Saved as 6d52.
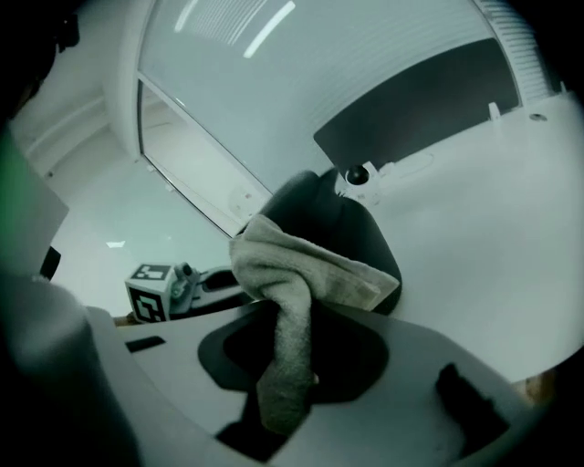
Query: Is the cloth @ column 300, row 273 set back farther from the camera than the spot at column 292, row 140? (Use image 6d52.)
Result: no
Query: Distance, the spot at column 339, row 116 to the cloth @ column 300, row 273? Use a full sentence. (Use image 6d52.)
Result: From the spot at column 339, row 116 to the cloth @ column 300, row 273 it is 51.3 cm.
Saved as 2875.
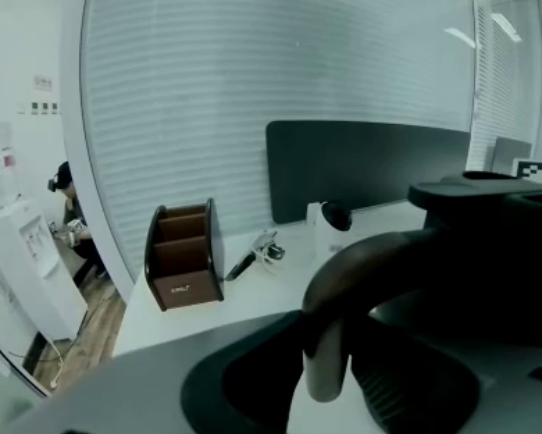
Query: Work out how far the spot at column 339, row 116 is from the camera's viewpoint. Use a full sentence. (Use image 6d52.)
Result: Seen from the camera, the spot at column 339, row 116 lies at a depth of 35.9 cm.
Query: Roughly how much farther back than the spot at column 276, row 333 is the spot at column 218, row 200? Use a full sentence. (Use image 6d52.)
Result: The camera's distance to the spot at column 218, row 200 is greater than its distance to the spot at column 276, row 333 by 166.5 cm.
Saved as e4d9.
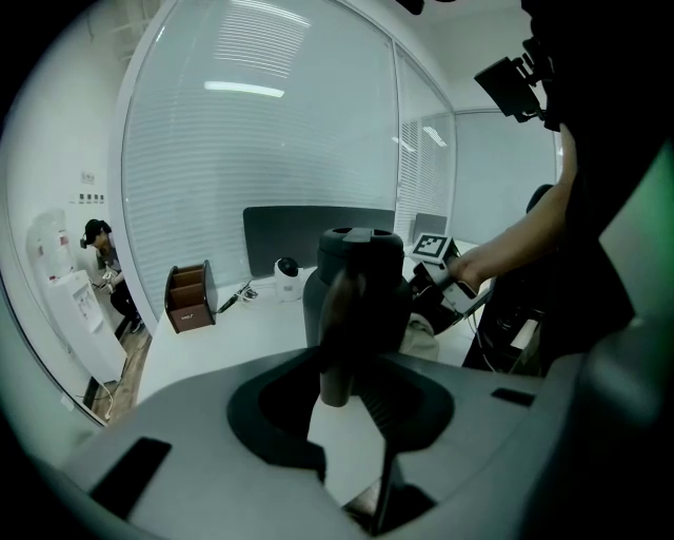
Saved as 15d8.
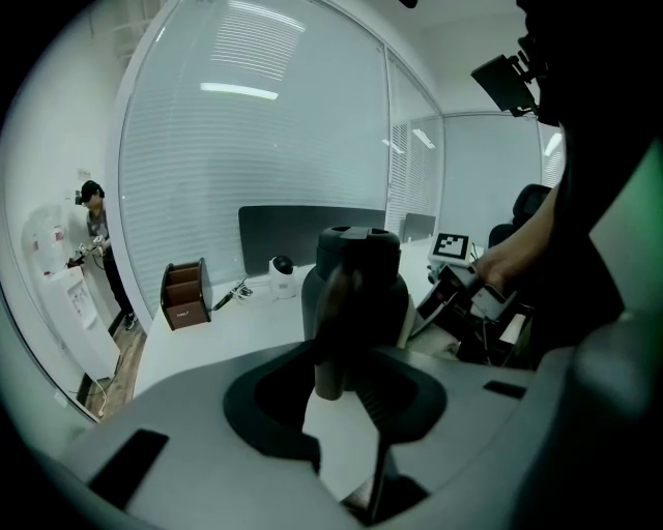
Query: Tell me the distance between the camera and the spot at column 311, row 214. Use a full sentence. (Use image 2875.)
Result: The camera sees the spot at column 311, row 214 at a depth of 51.8 cm.
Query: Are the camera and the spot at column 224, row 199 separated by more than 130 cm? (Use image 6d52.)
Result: yes
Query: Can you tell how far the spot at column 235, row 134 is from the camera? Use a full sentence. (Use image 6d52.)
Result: From the lens, the spot at column 235, row 134 is about 56.7 cm away.
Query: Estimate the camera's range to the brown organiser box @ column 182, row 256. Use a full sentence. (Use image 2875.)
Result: The brown organiser box @ column 182, row 256 lies at roughly 34.4 cm from the camera.
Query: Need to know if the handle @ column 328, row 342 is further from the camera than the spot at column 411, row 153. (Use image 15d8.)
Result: no
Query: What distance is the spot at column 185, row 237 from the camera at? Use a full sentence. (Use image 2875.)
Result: The spot at column 185, row 237 lies at roughly 38.1 cm from the camera.
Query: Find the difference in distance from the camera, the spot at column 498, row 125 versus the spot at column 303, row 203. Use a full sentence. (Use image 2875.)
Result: The range offset of the spot at column 498, row 125 beyond the spot at column 303, row 203 is 9.7 cm.
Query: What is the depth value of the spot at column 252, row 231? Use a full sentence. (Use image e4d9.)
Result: The camera is separated from the spot at column 252, row 231 by 47.4 cm.
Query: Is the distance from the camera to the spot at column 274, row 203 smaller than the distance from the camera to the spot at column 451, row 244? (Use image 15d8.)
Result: no
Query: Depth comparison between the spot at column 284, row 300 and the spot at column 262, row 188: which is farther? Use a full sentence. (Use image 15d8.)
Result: Of the spot at column 284, row 300 and the spot at column 262, row 188, the camera is farther from the spot at column 262, row 188.
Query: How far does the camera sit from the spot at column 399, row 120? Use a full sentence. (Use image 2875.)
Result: The distance from the camera to the spot at column 399, row 120 is 52.3 cm.
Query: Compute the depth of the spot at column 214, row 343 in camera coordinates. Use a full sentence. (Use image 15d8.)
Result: The depth of the spot at column 214, row 343 is 25.9 cm.
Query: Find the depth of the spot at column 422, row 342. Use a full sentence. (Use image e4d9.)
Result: The distance from the camera to the spot at column 422, row 342 is 22.6 cm.
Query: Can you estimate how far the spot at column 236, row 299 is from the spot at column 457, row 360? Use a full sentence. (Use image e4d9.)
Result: Between the spot at column 457, row 360 and the spot at column 236, row 299, the distance is 56.7 cm.
